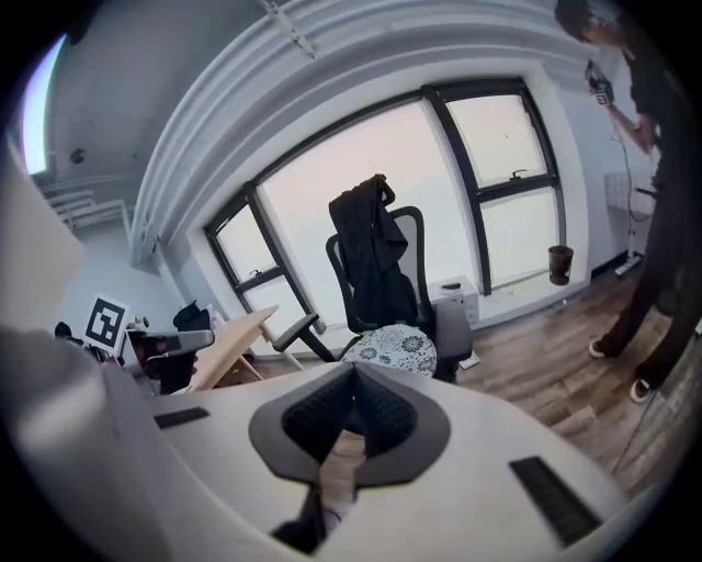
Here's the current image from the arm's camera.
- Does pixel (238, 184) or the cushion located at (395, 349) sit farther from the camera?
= pixel (238, 184)
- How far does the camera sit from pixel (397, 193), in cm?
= 112.3
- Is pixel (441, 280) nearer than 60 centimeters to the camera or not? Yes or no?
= no
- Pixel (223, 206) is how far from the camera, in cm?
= 143.7
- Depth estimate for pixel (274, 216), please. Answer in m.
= 1.425
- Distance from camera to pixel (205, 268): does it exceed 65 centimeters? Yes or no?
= yes
